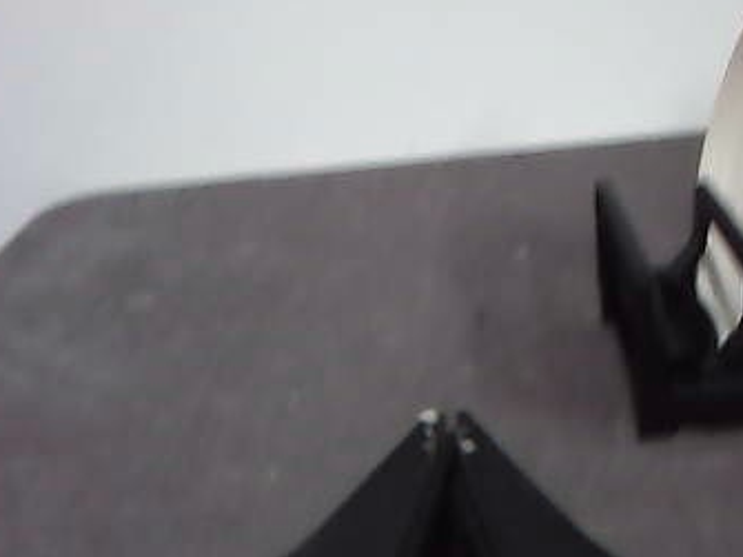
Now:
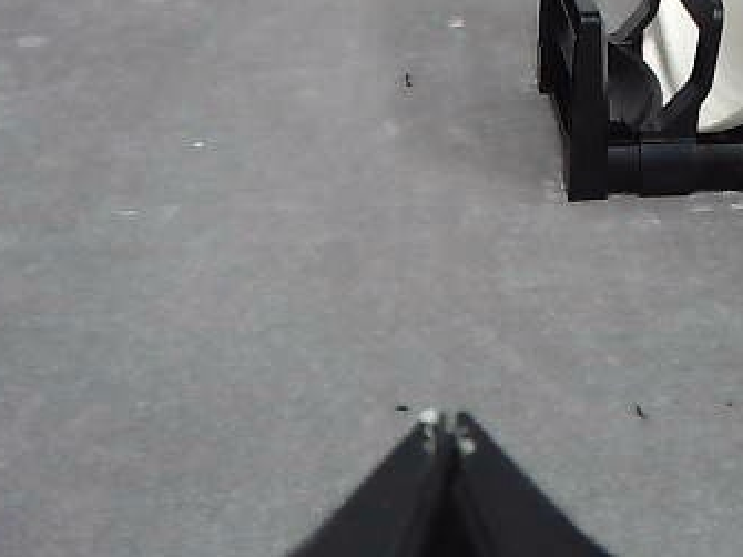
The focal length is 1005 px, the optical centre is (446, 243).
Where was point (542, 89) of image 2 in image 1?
[606, 320]
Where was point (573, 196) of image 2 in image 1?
[642, 434]
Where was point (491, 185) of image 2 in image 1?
[566, 427]
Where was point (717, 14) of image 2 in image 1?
out of view
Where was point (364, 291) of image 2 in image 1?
hidden
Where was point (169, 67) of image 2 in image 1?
[264, 320]
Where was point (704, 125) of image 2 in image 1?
out of view
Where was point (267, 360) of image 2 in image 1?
out of view
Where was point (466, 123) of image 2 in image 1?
[538, 361]
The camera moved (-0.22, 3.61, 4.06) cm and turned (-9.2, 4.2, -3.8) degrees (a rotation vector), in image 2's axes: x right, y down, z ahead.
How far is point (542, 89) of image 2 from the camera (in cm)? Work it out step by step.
Same point in image 1: (606, 320)
Lens distortion: small
With the camera's turn undone = (606, 320) rotated by (9.2, -4.2, 3.8) degrees = (531, 166)
Shift in y = 166 − 89 = 77 px
Pixels from centre = 166 − 243 = -77 px
Depth = (focal length × move down − pixels from centre × move ahead) / shift = (1005 × 3.61 − (-77) × 4.06) / 77 = (3628.05 − (-312.62)) / 77 = 3940.67 / 77 = 51.2 cm
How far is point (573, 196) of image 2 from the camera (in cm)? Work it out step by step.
Same point in image 1: (642, 434)
Lens distortion: small
With the camera's turn undone = (642, 434) rotated by (9.2, -4.2, 3.8) degrees = (556, 279)
Shift in y = 279 − 196 = 83 px
Pixels from centre = 279 − 243 = 36 px
Depth = (focal length × move down − pixels from centre × move ahead) / shift = (1005 × 3.61 − 36 × 4.06) / 83 = (3628.05 − 146.16) / 83 = 3481.89 / 83 = 42.0 cm
